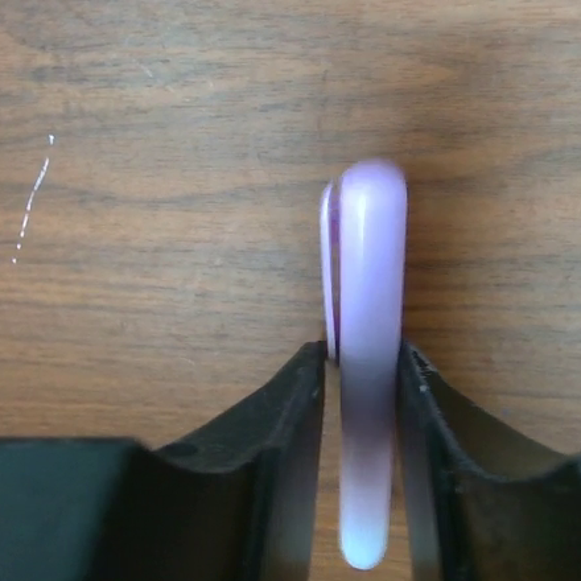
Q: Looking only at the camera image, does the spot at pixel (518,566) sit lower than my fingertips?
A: yes
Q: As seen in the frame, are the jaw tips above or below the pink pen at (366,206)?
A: below
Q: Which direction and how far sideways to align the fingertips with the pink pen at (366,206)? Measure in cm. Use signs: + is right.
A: +0.2
